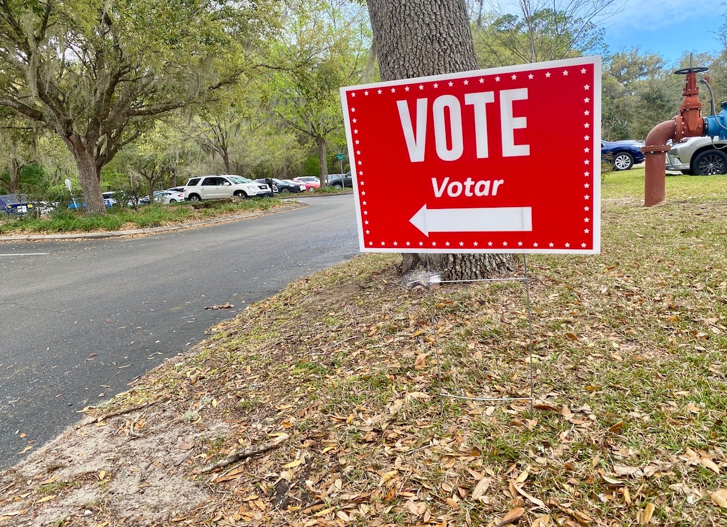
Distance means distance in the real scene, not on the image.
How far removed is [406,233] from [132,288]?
5812mm

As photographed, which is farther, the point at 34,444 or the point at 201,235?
the point at 201,235

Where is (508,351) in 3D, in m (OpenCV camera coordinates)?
(0.92, 0.56, 2.80)

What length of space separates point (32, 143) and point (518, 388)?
21.7 m

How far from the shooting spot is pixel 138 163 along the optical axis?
32182 millimetres

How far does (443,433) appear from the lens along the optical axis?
2.21 meters

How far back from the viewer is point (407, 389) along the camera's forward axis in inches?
103

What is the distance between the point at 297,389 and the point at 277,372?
14.2 inches

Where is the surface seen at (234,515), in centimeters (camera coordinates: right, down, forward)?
(-57, 112, 197)

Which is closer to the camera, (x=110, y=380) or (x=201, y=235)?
(x=110, y=380)

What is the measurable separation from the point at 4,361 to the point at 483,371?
446 centimetres

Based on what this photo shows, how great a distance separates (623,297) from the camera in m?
3.30

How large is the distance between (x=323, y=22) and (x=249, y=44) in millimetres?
10626

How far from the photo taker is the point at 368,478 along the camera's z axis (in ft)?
6.63

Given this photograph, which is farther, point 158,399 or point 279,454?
point 158,399

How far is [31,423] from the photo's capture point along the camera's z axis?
3.12 m

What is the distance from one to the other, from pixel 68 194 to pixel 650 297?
1905 centimetres

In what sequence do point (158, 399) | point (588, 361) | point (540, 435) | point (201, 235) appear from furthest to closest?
point (201, 235)
point (158, 399)
point (588, 361)
point (540, 435)

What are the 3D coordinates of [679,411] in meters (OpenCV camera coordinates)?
(1.47, 0.68, 2.04)

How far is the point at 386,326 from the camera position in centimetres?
337

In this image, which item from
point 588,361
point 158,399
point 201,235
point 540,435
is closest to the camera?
point 540,435

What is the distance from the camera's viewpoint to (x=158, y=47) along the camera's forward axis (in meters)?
11.8

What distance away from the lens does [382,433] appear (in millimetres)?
2298
